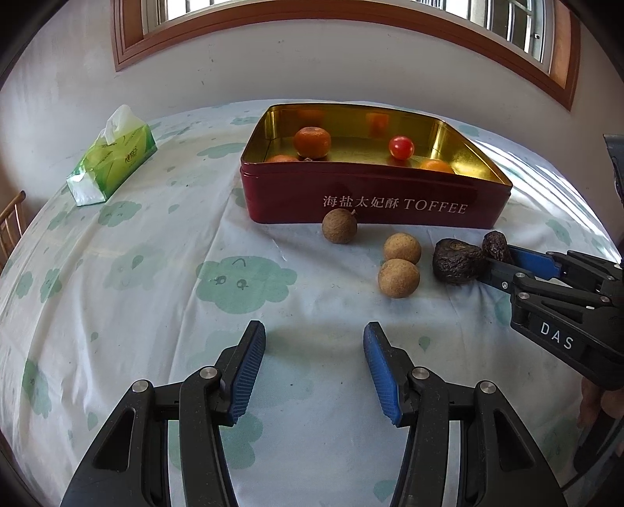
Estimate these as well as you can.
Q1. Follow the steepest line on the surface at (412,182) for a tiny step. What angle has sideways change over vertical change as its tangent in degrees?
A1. 3 degrees.

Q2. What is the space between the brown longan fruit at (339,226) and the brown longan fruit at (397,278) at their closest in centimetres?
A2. 3.3 cm.

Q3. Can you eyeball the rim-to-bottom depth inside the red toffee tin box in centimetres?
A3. 4.8 cm.

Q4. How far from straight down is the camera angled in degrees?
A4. 41 degrees.

